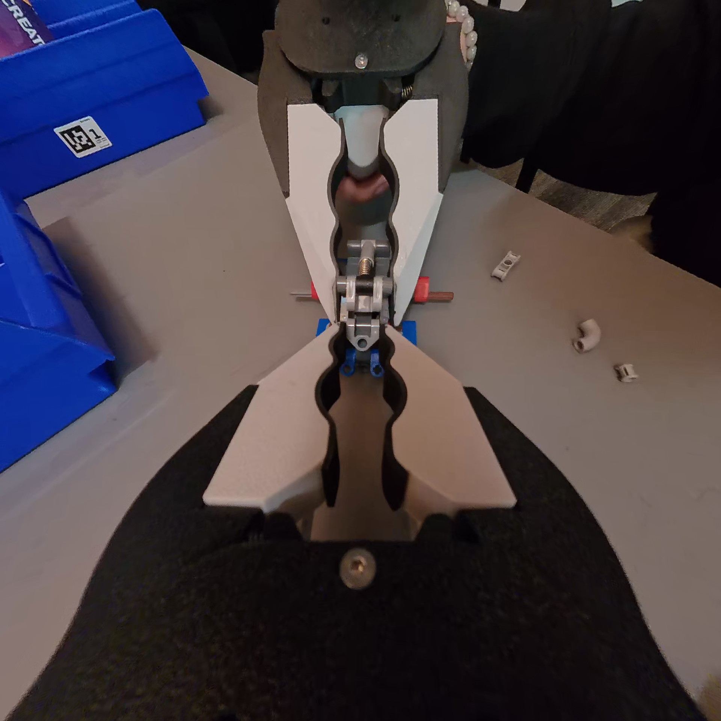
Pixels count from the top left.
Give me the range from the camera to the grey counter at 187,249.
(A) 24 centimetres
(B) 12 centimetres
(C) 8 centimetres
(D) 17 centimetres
(A)
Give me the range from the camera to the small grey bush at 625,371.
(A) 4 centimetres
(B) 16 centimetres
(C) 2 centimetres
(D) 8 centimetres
(B)
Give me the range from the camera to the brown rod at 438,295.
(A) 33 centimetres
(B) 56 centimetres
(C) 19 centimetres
(C)
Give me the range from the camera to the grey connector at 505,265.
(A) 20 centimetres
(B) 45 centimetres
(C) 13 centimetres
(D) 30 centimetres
(A)
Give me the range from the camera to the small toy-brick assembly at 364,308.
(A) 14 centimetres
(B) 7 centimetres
(A)
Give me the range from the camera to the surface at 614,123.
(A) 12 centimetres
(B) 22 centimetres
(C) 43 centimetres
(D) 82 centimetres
(B)
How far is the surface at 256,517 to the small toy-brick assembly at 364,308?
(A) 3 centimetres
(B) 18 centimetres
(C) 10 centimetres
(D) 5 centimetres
(C)
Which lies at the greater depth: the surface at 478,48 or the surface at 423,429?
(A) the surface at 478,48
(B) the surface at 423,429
(A)
